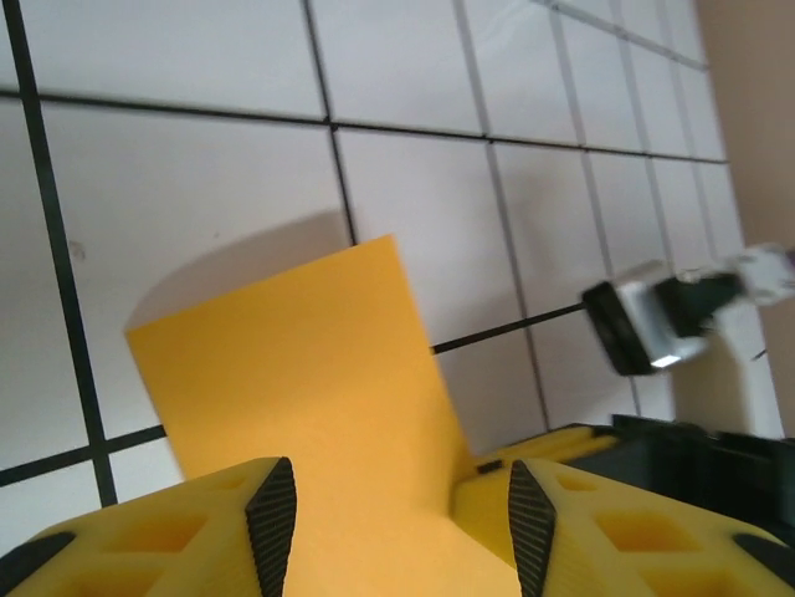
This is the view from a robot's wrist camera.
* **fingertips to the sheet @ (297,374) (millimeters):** 84
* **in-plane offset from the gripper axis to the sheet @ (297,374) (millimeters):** 36 left / 26 down
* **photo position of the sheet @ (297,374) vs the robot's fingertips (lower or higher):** higher
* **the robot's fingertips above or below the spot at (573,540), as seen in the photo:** above
